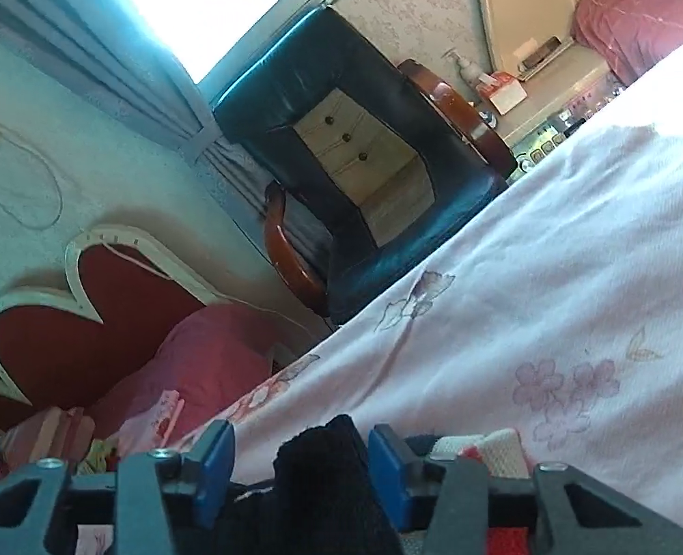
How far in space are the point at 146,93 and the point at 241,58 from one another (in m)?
0.299

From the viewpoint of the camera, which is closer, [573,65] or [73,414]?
[573,65]

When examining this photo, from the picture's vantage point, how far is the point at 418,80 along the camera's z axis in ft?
3.704

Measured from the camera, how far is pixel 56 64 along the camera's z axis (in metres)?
1.177

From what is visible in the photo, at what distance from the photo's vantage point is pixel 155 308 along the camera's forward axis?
5.510 ft

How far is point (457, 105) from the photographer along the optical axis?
38.17 inches

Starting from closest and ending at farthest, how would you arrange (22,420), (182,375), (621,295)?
(621,295), (182,375), (22,420)

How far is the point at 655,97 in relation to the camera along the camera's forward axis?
0.692ft

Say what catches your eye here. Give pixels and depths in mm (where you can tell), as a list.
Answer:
- sheet (656, 295): 147 mm
- black cloth (321, 459)
- striped band (492, 446)
- red heart-shaped headboard (75, 323): 1714 mm

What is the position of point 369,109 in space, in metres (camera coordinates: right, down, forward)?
(0.074, -0.432, 1.266)

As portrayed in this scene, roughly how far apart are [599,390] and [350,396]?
0.402 feet

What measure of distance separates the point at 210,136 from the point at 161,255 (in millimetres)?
473

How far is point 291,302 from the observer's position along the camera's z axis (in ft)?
5.565

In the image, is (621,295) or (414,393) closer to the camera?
(621,295)

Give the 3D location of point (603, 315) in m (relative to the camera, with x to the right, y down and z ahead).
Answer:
(0.090, 0.011, 0.159)

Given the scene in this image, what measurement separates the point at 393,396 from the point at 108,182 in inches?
61.24

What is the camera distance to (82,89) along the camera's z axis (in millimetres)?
1220

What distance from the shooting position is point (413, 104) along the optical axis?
1.252 metres
